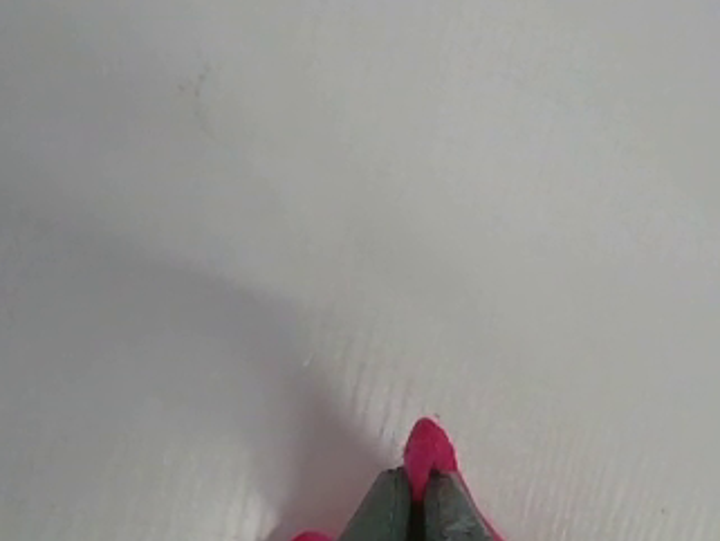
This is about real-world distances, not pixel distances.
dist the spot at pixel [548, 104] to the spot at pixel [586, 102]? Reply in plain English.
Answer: Measured in 3D, the distance from the spot at pixel [548, 104] to the spot at pixel [586, 102] is 11 mm.
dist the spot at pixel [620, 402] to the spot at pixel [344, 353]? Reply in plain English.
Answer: Measured in 3D, the distance from the spot at pixel [620, 402] to the spot at pixel [344, 353] is 80 mm.
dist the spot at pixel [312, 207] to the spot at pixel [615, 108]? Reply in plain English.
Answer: Measured in 3D, the distance from the spot at pixel [312, 207] to the spot at pixel [615, 108] is 85 mm.
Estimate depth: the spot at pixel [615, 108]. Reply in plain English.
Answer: Relative to the camera, the spot at pixel [615, 108] sits at a depth of 230 mm.
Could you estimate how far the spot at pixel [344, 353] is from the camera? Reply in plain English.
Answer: Along the camera's viewing axis, the spot at pixel [344, 353] is 210 mm out.
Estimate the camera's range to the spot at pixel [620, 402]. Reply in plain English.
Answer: The spot at pixel [620, 402] lies at roughly 234 mm from the camera.
